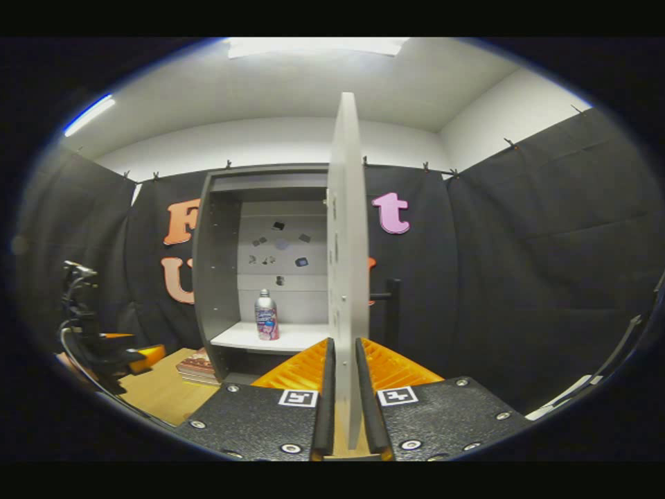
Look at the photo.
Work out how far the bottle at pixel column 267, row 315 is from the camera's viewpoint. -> 62.4 centimetres
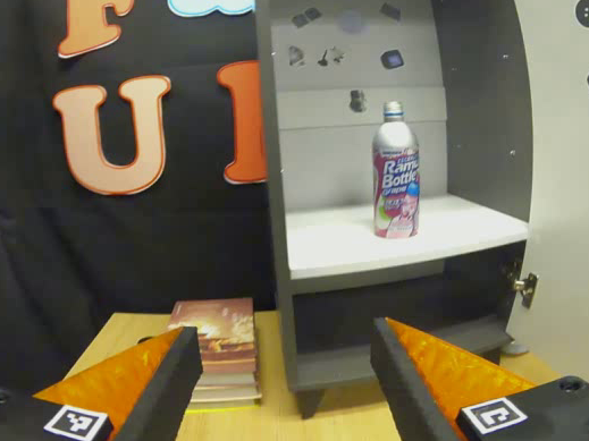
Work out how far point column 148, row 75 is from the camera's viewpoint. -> 73.9 centimetres
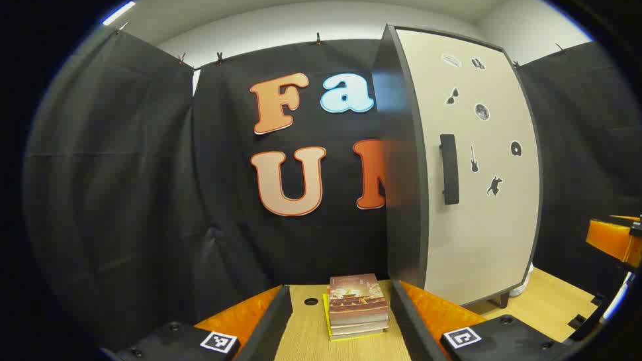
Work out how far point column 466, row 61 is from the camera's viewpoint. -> 32.4 centimetres
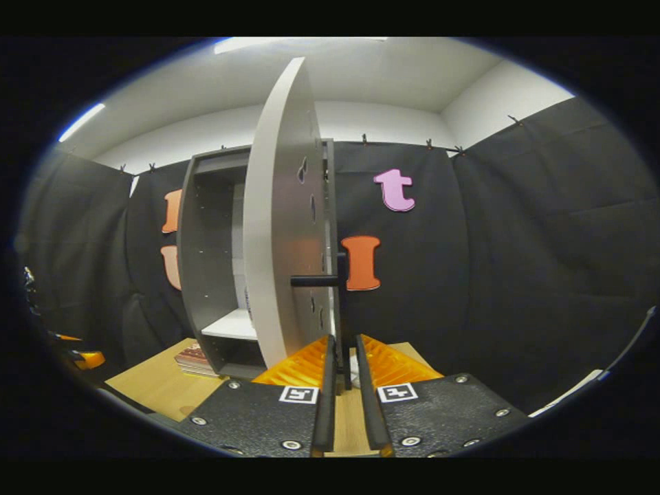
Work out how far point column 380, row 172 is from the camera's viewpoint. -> 95.8 centimetres
